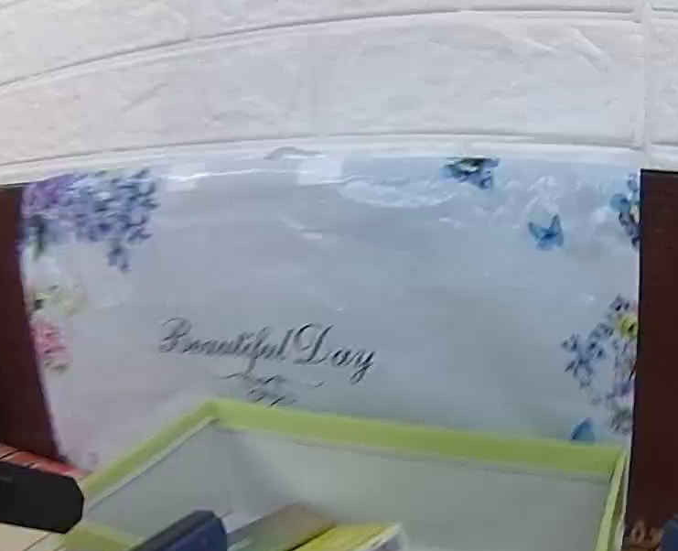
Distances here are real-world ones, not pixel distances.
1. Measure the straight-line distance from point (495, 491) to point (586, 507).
From point (495, 491) to point (586, 507) it is 54 millimeters.
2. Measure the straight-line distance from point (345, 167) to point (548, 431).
From point (345, 167) to point (548, 431) it is 195 millimeters.
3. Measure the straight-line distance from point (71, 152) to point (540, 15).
From point (71, 152) to point (540, 15) it is 384 millimeters.
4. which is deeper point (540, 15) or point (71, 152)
Ranking point (540, 15) and point (71, 152) by depth, the farther comes out as point (71, 152).
